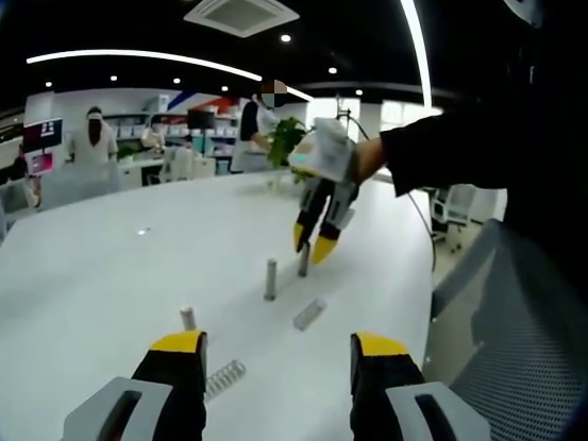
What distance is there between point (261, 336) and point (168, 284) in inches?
6.55

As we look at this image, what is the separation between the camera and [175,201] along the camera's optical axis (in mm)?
741

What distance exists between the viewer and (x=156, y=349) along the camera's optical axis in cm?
7.3

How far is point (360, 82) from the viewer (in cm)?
406.7

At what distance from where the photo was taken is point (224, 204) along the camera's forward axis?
0.733 m

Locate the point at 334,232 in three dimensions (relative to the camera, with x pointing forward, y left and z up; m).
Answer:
(0.316, -0.057, -0.016)

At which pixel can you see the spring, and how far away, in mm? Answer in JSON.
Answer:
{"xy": [224, 379], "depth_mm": 162}

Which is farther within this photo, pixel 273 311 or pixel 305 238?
pixel 305 238

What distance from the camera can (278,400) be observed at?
0.490 ft

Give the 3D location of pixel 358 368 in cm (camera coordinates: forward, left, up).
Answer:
(7.8, -2.8, -6.2)

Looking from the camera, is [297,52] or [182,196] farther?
[297,52]

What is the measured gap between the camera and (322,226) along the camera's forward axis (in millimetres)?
326

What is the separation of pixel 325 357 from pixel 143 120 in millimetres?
5332

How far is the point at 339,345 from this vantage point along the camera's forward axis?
220 mm

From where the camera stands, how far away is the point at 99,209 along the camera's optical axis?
1.903 feet

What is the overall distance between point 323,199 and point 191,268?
0.241 metres

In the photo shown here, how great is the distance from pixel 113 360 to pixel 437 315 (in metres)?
0.457

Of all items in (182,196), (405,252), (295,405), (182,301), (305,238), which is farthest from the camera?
(182,196)
